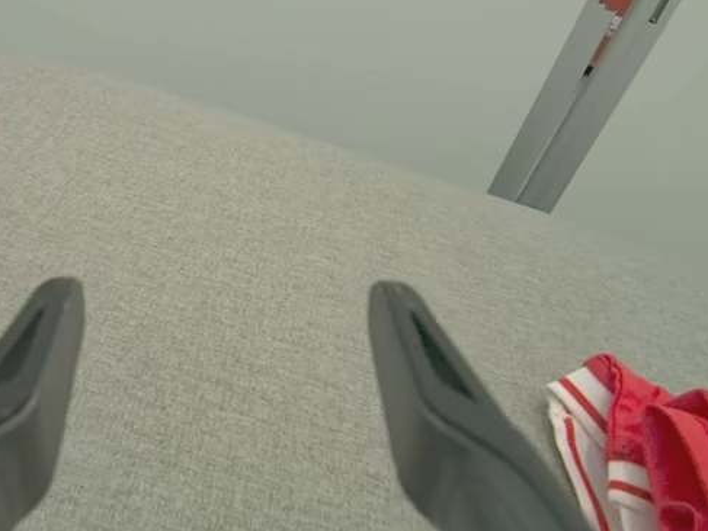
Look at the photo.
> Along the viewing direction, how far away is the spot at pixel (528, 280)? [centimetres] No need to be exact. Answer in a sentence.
The spot at pixel (528, 280) has a depth from the camera of 41 cm.
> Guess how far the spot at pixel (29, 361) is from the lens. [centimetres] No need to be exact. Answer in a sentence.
The estimated depth of the spot at pixel (29, 361) from the camera is 8 cm.
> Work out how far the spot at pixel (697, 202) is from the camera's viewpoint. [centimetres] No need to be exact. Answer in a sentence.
The z-distance from the camera to the spot at pixel (697, 202) is 84 cm.
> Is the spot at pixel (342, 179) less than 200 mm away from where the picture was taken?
No.
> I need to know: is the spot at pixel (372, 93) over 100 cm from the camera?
No.
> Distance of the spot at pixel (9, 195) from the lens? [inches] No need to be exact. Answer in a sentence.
In this image, the depth of the spot at pixel (9, 195) is roughly 12 in.
